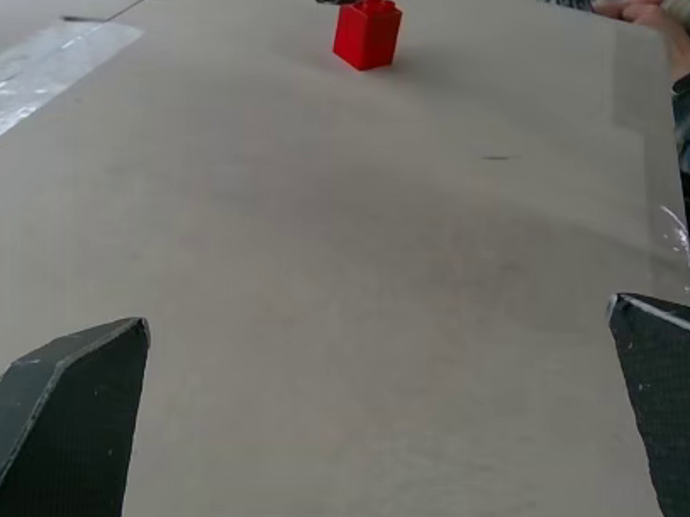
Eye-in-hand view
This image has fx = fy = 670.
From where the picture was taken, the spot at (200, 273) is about 26.8cm away.
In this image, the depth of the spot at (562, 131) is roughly 42.3cm.
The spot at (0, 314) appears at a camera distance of 24.1cm.
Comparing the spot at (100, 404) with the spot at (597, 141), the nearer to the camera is the spot at (100, 404).
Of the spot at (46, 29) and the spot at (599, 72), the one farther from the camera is the spot at (599, 72).
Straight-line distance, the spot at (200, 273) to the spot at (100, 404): 18.9cm.
